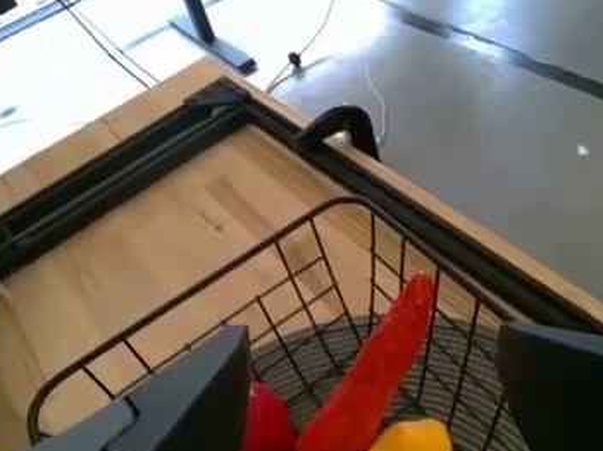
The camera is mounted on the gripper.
### If the hand keeps moving straight where it points, how far until the fingertips are level with the long red pepper near 336,439?
a: 3 inches
b: 1 inch
c: 7 inches
c: 7 inches

### Along the approach vector, what's the offset from the TCP to the red tomato near 271,438?
a: 15 inches
b: 30 inches
c: 63 inches
d: 7 inches
d: 7 inches

### Which way, and how far, should the hand shift sideways to be centered on the red tomato near 271,438?
a: 2 inches right
b: 2 inches left
b: 2 inches left

### pointing at the long red pepper near 336,439: required horizontal and vertical move
a: 0 inches left, then 6 inches down
b: 0 inches left, then 6 inches up
a: 0 inches left, then 6 inches down

### Quick one: in the hand's frame, is the red tomato near 271,438 up or down from the tool line, and how far?
a: 7 inches down
b: 7 inches up
a: 7 inches down

